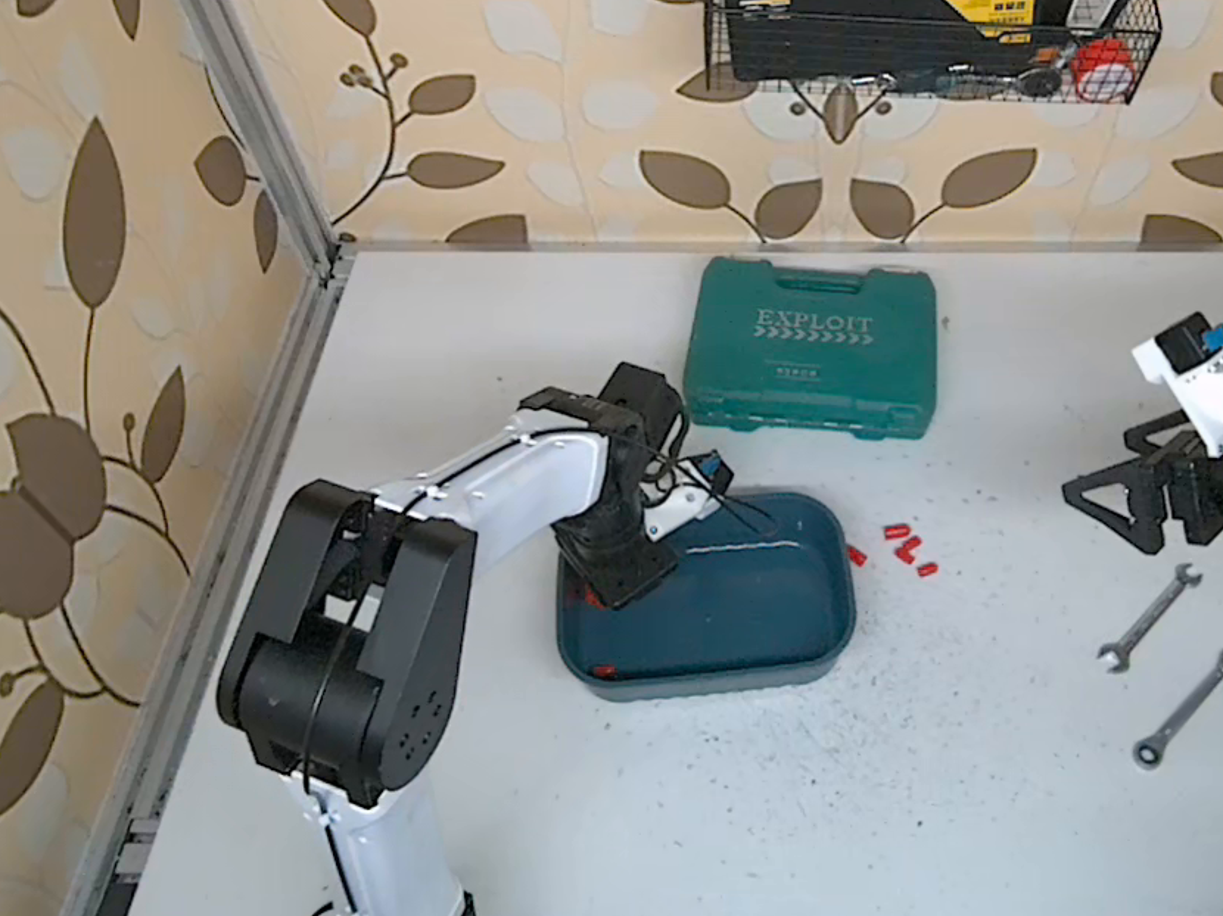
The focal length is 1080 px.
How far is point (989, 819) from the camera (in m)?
0.84
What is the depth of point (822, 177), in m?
1.19
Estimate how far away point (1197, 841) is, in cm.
83.9
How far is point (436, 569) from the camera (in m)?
0.50
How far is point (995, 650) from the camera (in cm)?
93.7
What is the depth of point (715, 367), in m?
1.06
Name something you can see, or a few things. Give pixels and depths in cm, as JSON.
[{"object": "red white tape roll", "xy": [1102, 68], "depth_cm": 87.5}, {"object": "green tool case", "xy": [769, 349], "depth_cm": 108.1}]
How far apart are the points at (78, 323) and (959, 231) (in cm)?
86.9
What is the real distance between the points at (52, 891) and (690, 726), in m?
0.50
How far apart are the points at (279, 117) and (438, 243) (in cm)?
22.1
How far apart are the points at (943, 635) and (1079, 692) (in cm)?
11.9
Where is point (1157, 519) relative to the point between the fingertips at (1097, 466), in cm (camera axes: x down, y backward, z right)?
2.5, 10.1, 1.0
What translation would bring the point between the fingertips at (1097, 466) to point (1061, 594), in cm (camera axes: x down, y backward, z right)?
12.9, -14.5, 1.2
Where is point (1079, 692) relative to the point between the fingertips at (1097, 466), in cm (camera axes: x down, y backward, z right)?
19.8, -8.3, 1.0
